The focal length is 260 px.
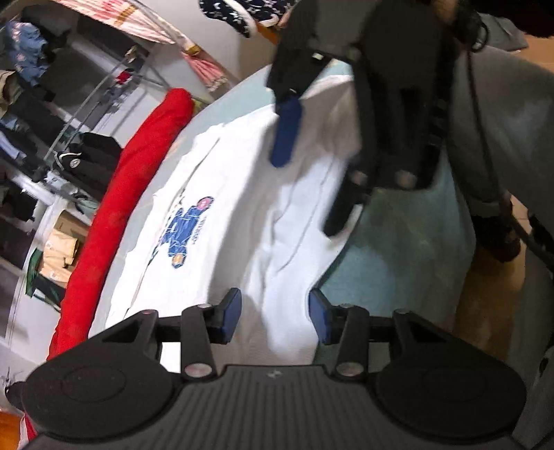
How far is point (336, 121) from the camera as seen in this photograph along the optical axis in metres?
0.221

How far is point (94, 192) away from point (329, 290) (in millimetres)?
1694

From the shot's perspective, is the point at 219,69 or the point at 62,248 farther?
the point at 219,69

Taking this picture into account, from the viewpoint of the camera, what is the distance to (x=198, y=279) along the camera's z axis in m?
0.240

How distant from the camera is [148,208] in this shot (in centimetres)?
60.3

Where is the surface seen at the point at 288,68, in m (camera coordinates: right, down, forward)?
(0.009, -0.109, 0.145)

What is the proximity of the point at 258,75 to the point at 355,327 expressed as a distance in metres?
0.612

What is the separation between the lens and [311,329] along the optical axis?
139 millimetres

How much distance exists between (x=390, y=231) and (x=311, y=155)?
10.7 cm

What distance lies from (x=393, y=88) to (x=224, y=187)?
0.793 ft

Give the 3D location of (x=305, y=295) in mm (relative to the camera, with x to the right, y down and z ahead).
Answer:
(19, 37, 153)

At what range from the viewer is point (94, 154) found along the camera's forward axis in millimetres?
1599

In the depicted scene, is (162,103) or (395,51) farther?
(162,103)

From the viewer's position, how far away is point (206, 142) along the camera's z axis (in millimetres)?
449

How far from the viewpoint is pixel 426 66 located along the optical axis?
0.064 m

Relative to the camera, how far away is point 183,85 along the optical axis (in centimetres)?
201.3

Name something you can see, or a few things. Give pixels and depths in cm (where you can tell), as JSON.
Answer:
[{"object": "pale green bed sheet", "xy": [408, 249]}, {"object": "white T-shirt", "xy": [242, 214], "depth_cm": 23.4}]

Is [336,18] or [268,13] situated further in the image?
[268,13]
